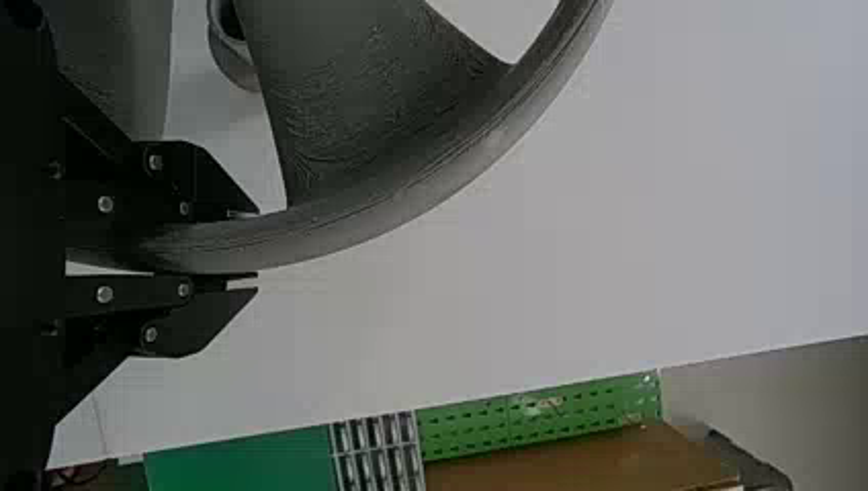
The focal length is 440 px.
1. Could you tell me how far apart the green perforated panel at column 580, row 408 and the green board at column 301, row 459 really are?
Looks like 0.853 metres.
